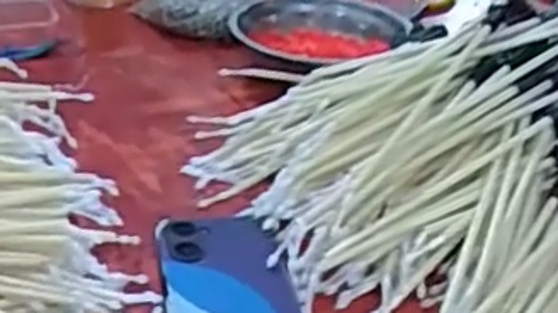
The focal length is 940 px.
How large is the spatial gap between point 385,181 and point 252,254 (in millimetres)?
96

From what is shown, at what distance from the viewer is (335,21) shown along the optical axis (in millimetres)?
952

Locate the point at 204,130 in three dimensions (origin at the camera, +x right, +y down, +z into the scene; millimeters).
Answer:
(-60, -21, 760)

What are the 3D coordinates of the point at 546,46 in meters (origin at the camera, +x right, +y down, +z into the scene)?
(0.186, -0.076, 0.678)

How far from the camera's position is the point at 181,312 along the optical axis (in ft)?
1.77

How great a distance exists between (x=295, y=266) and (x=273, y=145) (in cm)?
13.1

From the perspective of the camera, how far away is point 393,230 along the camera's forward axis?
0.60 metres

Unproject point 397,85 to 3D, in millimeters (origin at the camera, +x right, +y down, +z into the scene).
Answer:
(81, -49, 665)

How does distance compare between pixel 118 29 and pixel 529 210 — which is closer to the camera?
pixel 529 210

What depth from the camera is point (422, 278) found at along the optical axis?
0.58m

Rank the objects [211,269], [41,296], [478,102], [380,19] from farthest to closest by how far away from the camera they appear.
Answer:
[380,19], [478,102], [211,269], [41,296]

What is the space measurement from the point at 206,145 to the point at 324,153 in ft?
0.44

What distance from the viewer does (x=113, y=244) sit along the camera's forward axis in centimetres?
58.4

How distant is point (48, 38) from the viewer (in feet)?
3.00

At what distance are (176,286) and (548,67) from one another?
0.30 metres

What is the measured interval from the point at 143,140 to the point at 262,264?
21.1 centimetres

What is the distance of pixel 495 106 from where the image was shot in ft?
2.15

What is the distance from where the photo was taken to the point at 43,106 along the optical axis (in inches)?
26.73

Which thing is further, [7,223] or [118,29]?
[118,29]

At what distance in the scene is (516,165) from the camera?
62.8 cm

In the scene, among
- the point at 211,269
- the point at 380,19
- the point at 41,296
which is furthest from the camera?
the point at 380,19

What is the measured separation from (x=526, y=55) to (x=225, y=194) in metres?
0.23

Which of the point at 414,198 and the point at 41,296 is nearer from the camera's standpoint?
the point at 41,296
